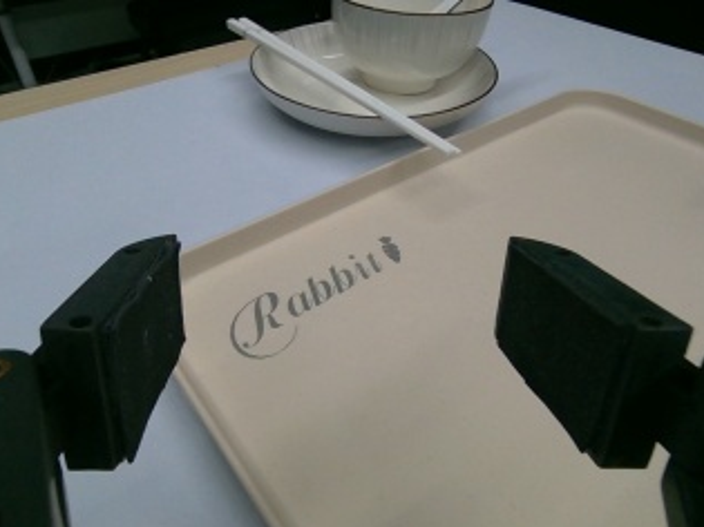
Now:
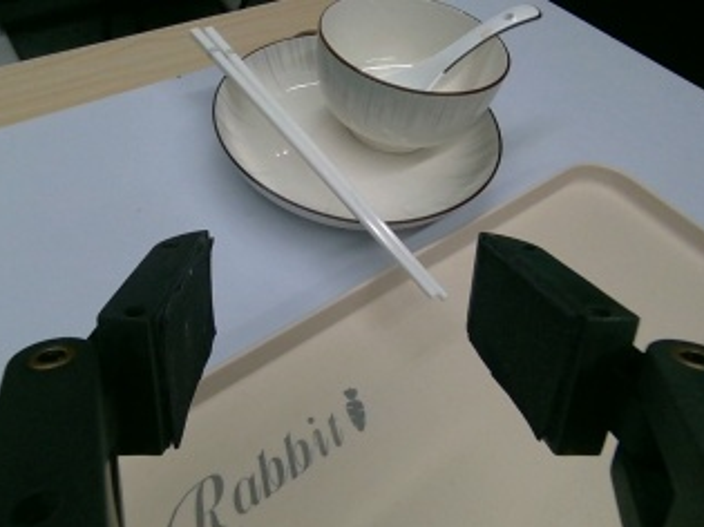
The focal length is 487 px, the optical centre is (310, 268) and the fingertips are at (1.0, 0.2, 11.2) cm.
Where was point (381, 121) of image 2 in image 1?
[390, 52]
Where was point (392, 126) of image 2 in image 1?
[400, 55]
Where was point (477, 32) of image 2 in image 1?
out of view
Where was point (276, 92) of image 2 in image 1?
[301, 52]
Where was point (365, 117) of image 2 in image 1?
[377, 50]
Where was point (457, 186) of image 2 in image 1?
[465, 95]
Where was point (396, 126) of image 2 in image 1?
[404, 54]
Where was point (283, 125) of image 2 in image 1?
[309, 62]
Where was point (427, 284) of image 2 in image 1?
[442, 145]
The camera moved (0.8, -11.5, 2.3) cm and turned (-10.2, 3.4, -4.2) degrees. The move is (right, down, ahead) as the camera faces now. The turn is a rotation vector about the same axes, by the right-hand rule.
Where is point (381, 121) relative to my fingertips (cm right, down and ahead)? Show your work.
Match in image 1: (390, 52)
Lens distortion: small
With the camera's turn undone = (390, 52) rotated by (10.2, -3.4, 4.2) degrees = (388, -53)
Parallax in y = -53 - 121 = -174 px
Pixels from centre = -53 - 268 = -321 px
Depth = (focal length * move down - pixels from centre * move ahead) / parallax = (487 * (-11.5) - (-321) * 2.3) / (-174) = (-5600.5 - (-738.3)) / (-174) = -4862.2 / (-174) = 27.9 cm
Right of the camera = (x - centre x) * depth / focal length = (381 - 310) * 27.9 / 487 = 4.1 cm
Down from the camera = (y - centre y) * depth / focal length = (121 - 268) * 27.9 / 487 = -8.4 cm
From the fingertips = (right, down, depth) - fingertips = (4.1, -8.4, 27.9) - (1.0, 0.2, 11.2) = (3.1, -8.6, 16.7) cm
Between the fingers? no
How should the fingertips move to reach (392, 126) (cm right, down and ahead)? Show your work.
Match in image 1: (400, 55)
Lens distortion: small
With the camera's turn undone = (400, 55) rotated by (10.2, -3.4, 4.2) degrees = (398, -48)
Parallax in y = -48 - 126 = -174 px
Pixels from centre = -48 - 268 = -316 px
Depth = (focal length * move down - pixels from centre * move ahead) / parallax = (487 * (-11.5) - (-316) * 2.3) / (-174) = (-5600.5 - (-726.8)) / (-174) = -4873.7 / (-174) = 28.0 cm
Right of the camera = (x - centre x) * depth / focal length = (392 - 310) * 28.0 / 487 = 4.7 cm
Down from the camera = (y - centre y) * depth / focal length = (126 - 268) * 28.0 / 487 = -8.2 cm
From the fingertips = (right, down, depth) - fingertips = (4.7, -8.2, 28.0) - (1.0, 0.2, 11.2) = (3.7, -8.4, 16.8) cm
Between the fingers? no
